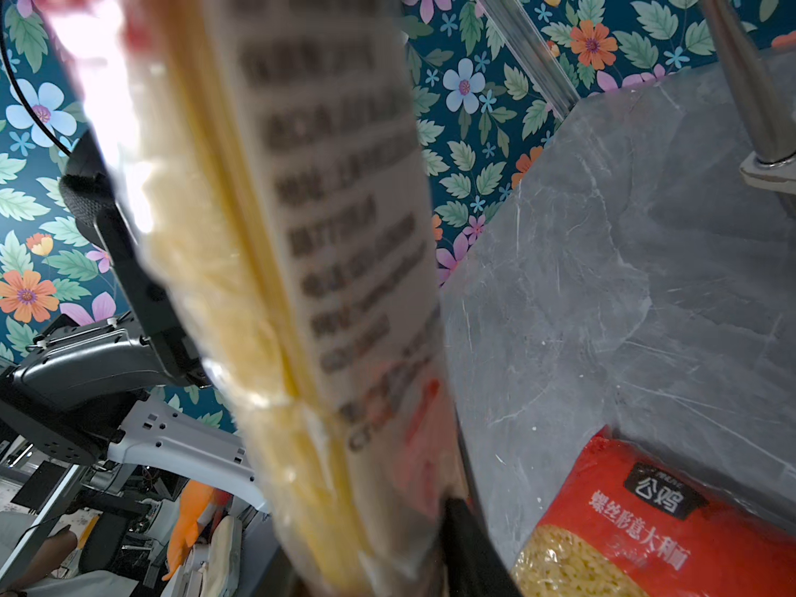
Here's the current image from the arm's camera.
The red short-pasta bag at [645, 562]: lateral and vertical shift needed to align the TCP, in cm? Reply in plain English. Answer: Jog 17.1 cm to the right and 14.7 cm down.
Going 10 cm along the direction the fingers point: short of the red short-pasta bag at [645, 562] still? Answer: Nope
